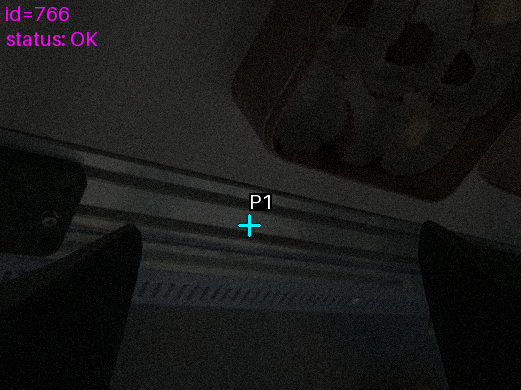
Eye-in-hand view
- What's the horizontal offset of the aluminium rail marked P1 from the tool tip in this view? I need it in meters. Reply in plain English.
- 0.022 m to the left, more or less.
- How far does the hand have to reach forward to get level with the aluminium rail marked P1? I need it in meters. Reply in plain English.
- 0.126 m from the fingertips.
